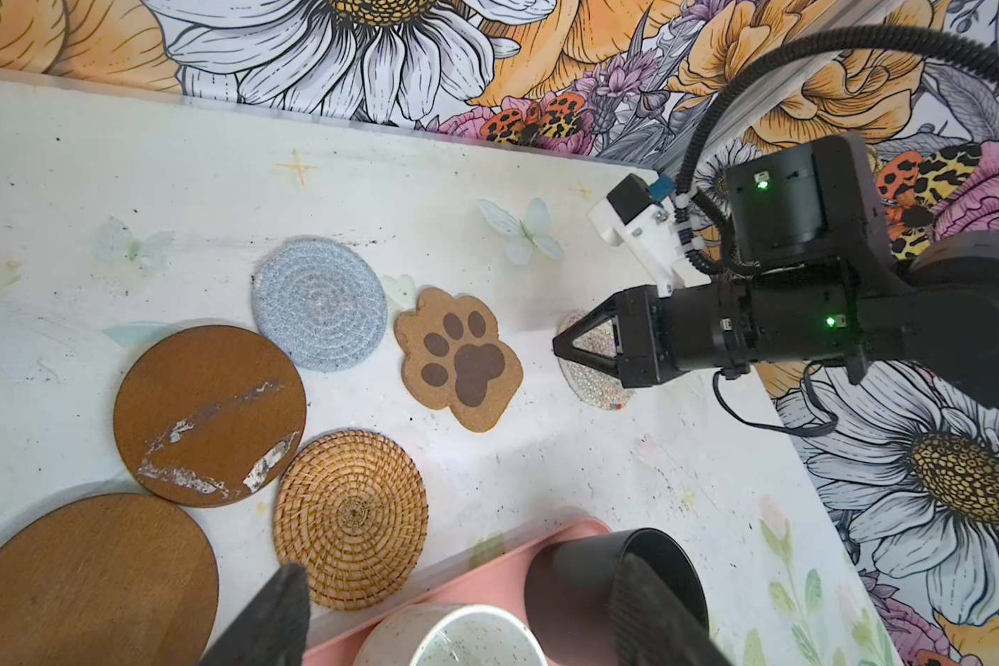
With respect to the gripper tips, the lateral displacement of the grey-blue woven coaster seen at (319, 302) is 11 cm to the left.
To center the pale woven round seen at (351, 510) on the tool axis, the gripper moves 7 cm to the left and 17 cm down.
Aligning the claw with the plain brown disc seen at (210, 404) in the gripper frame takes 16 cm to the left and 9 cm down.
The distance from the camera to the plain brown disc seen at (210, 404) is 30 cm.
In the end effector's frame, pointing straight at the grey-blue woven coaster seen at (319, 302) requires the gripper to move down.
